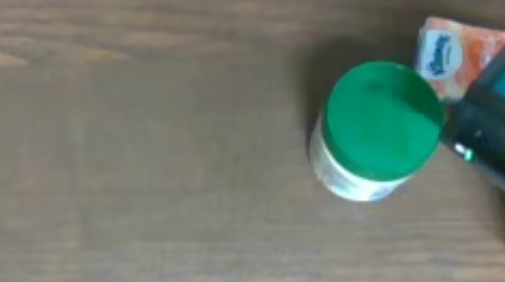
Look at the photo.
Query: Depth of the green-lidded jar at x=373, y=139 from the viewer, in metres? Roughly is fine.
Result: 0.38
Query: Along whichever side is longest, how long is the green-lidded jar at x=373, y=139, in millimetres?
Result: 87
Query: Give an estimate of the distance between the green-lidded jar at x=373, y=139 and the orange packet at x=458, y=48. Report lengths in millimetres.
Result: 125
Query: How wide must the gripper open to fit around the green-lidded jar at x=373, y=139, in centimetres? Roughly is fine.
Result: 6
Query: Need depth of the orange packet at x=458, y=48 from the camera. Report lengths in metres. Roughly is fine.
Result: 0.46
